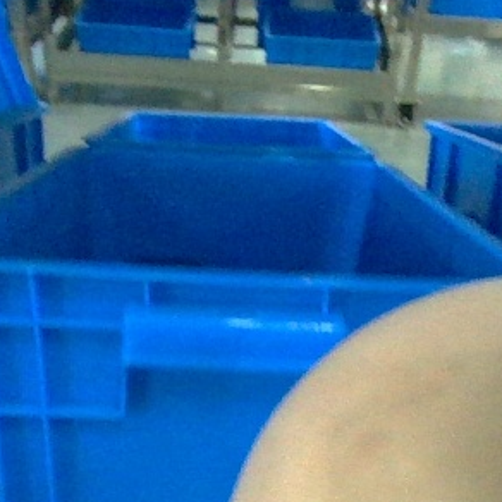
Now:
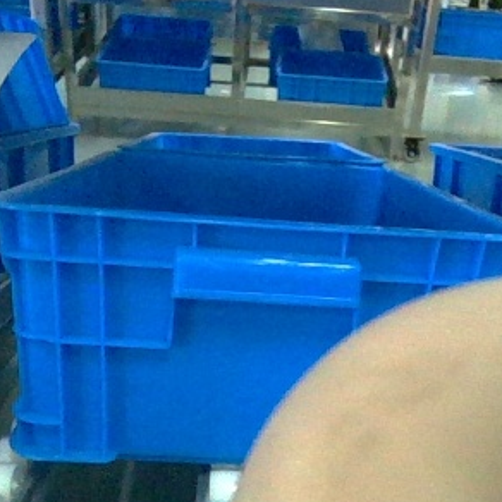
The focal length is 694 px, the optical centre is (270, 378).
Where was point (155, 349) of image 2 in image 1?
[107, 419]
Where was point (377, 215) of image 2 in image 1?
[368, 218]
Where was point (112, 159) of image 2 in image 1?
[72, 160]
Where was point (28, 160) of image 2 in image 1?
out of view
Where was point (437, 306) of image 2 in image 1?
on the gripper
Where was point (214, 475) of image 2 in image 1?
out of view
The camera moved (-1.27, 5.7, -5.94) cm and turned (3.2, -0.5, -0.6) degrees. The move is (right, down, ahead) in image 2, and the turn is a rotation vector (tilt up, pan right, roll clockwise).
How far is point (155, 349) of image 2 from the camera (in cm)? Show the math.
In image 1: (107, 419)
Lens distortion: small
Corrected for the turn = (107, 419) rotated by (-3.2, 0.5, 0.6) degrees = (112, 456)
Disparity in y = 456 - 349 = 107 px
Pixels from centre = 456 - 378 = 78 px
Depth = (focal length · move down - pixels from centre · move ahead) / disparity = (694 · 5.7 - 78 · (-5.94)) / 107 = (3955.8 - (-463.32)) / 107 = 4419.12 / 107 = 41.3 cm
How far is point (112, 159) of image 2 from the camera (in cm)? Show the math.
In image 1: (72, 160)
Lens distortion: small
Corrected for the turn = (72, 160) rotated by (-3.2, 0.5, 0.6) degrees = (84, 200)
Disparity in y = 200 - 159 = 41 px
Pixels from centre = 200 - 378 = -178 px
Depth = (focal length · move down - pixels from centre · move ahead) / disparity = (694 · 5.7 - (-178) · (-5.94)) / 41 = (3955.8 - 1057.32) / 41 = 2898.48 / 41 = 70.7 cm
